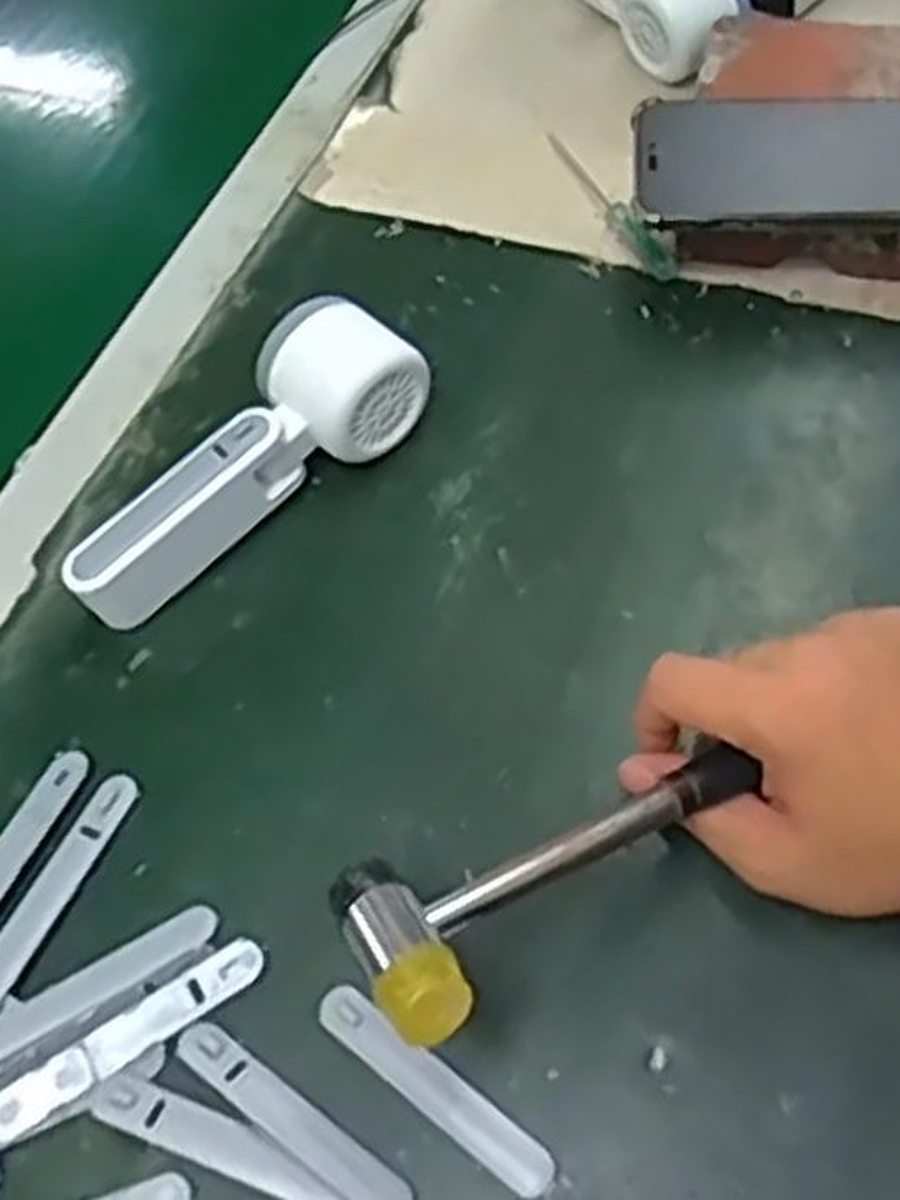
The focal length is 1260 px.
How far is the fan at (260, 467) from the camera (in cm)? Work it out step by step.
Edge pixels: (387, 326), (111, 630)
True span ≈ 17.6 cm
Apparent span = √((387 - 111)² + (630 - 326)²) = 411 px
Depth = focal length · true span / apparent span = 1260 · 17.6 / 411 = 54.0 cm
